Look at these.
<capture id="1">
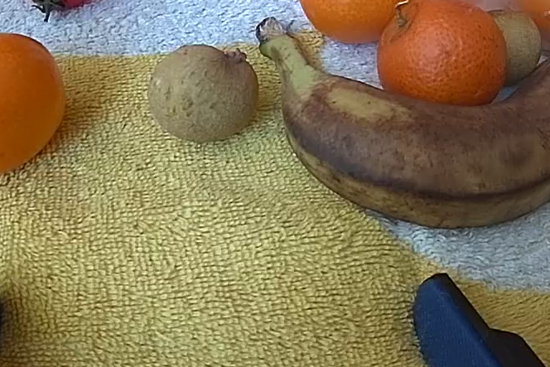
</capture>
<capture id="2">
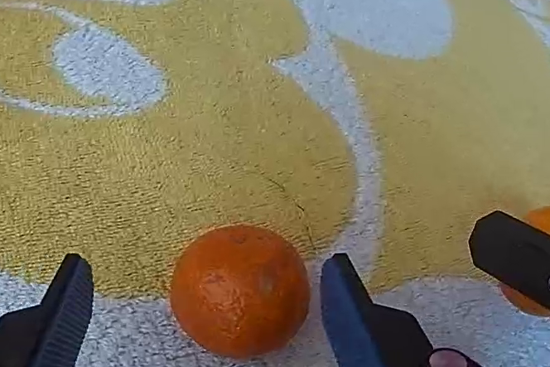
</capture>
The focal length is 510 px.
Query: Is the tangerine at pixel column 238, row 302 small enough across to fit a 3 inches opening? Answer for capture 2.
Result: Yes.
